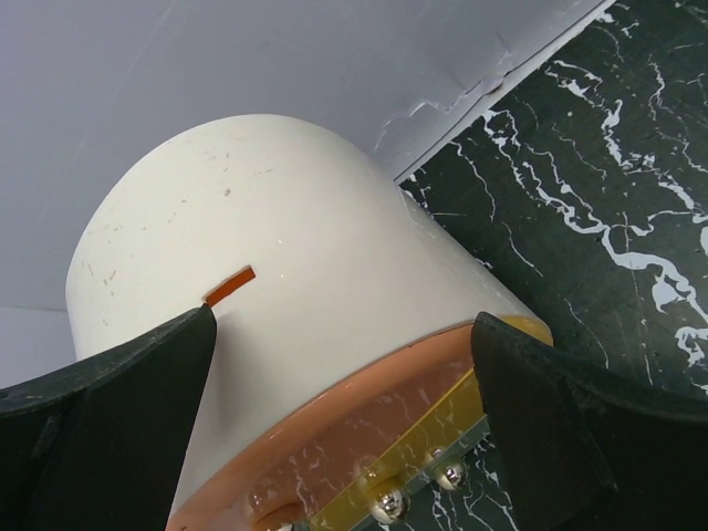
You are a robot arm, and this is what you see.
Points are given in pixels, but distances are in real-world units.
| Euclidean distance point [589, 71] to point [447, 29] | 11.3 cm. |
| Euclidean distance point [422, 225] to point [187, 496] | 12.8 cm. |
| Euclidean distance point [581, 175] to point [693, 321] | 12.1 cm. |
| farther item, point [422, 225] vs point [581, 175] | Point [581, 175]. |
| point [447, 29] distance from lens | 32.0 cm. |
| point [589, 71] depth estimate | 32.5 cm. |
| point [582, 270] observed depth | 30.5 cm. |
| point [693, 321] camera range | 26.3 cm. |
